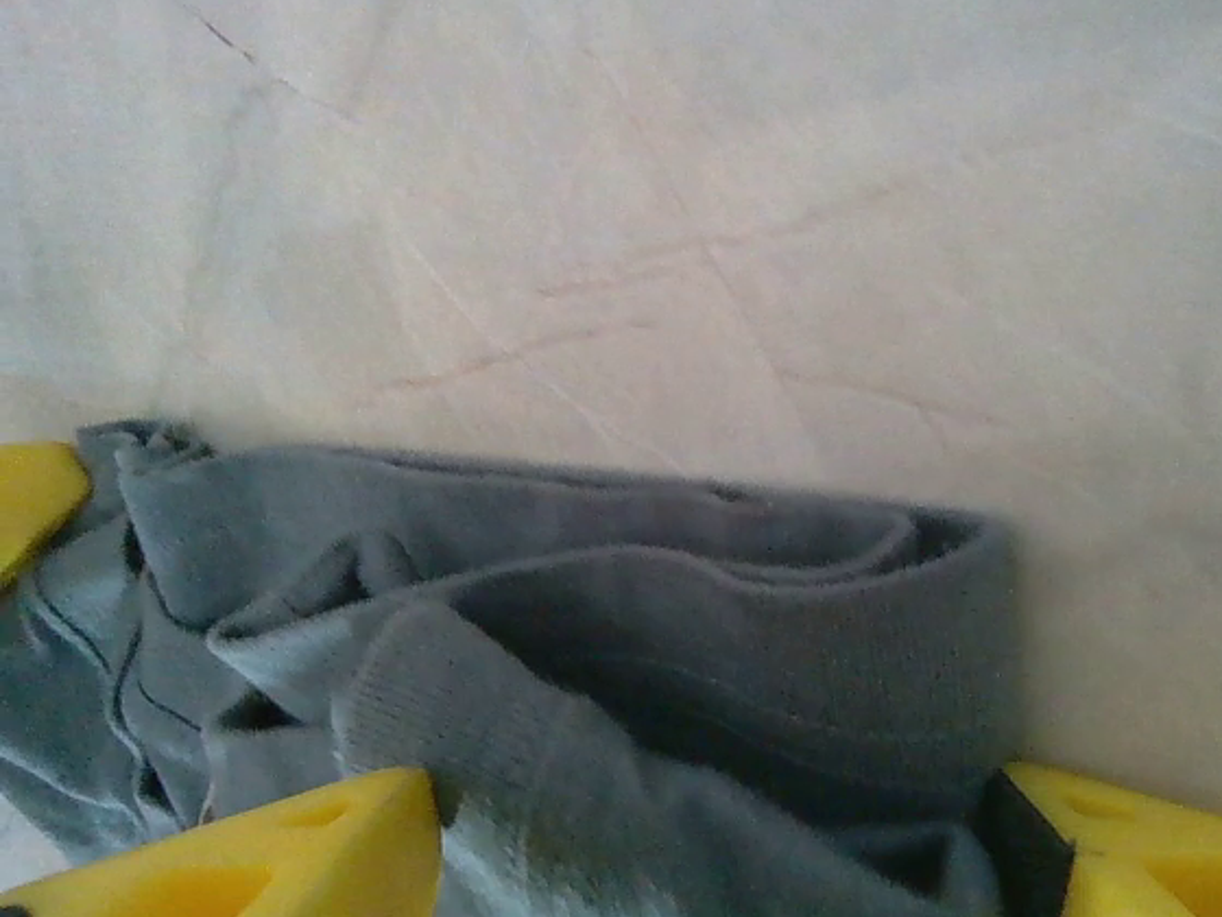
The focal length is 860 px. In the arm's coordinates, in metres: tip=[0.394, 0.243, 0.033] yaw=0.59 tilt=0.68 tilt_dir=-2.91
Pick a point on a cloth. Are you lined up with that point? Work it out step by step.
Cloth: pixel (714, 712)
Where the gripper would land if lowered straight down: (701, 811)
Gap right in the picture ~ -0.002 m
Gap up in the picture ~ 0.010 m
Picture right, in the arm's axes = (cos(yaw), sin(yaw)) = (cos(0.59), sin(0.59)) = (0.831, 0.556)
Picture up, in the arm's axes = (-sin(yaw), cos(yaw)) = (-0.556, 0.831)
Move = gap right * picture right + gap up * picture up = -0.002 * (0.831, 0.556) + 0.010 * (-0.556, 0.831) = (-0.007, 0.007) m
Goal = tip + move = (0.394, 0.243) + (-0.007, 0.007) = (0.387, 0.250) m
Length of the move = sqrt((-0.007)**2 + 0.007**2) = 0.010 m
Lined up (within 0.02 m)? 0.010 < 0.02, so yes
